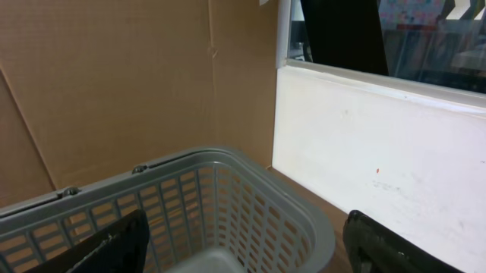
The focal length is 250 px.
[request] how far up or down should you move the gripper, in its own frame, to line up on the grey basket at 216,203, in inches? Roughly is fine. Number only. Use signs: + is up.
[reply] -10
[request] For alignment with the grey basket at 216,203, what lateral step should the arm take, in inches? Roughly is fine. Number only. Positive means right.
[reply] -2
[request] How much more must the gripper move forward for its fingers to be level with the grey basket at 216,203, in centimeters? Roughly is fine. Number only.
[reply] 31
